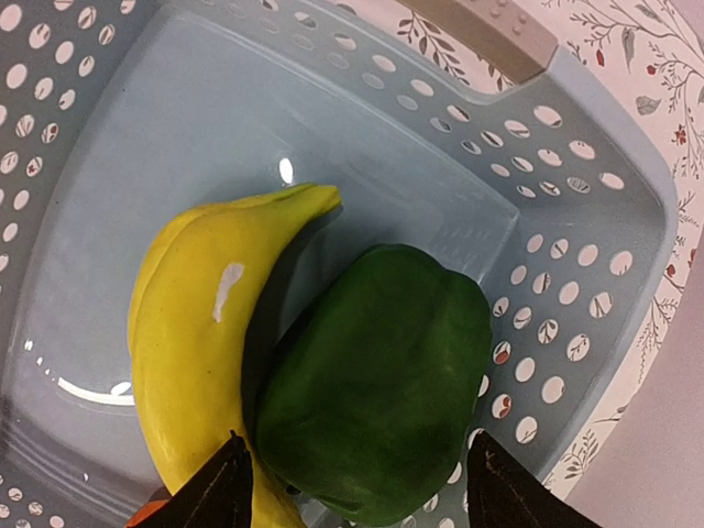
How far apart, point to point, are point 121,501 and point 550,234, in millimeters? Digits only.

256

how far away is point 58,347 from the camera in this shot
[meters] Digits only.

0.137

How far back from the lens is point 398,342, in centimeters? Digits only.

10.3

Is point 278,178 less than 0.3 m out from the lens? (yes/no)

Yes.

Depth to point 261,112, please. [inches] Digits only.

5.4

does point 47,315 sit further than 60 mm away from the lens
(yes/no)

Yes.

